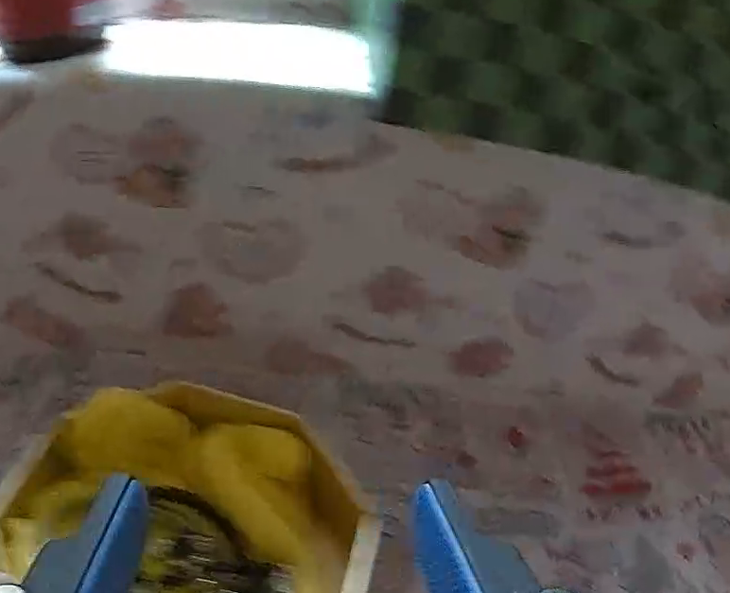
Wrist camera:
**how far away is the spot at pixel (57,574) from the spot at pixel (234,209)
(Unit: cm)**
16.1 centimeters

**Estimate how far from the lens the spot at pixel (406,210) is. (Unit: cm)**
21.8 centimeters

**Distance from camera: which is greater, the spot at pixel (234,209) or the spot at pixel (548,312)?**
the spot at pixel (548,312)

**Give the depth of the spot at pixel (275,37) relative to the camera. (Unit: cm)**
23.1 centimeters

**how far between the spot at pixel (307,263) and the spot at pixel (445,192)
(Unit: cm)**
6.2 centimeters

**So which is further, the spot at pixel (57,574) or the spot at pixel (445,192)?**
the spot at pixel (445,192)

**Along the viewing direction, how far away is the spot at pixel (307,263)? (Unit: cm)**
23.1 centimeters

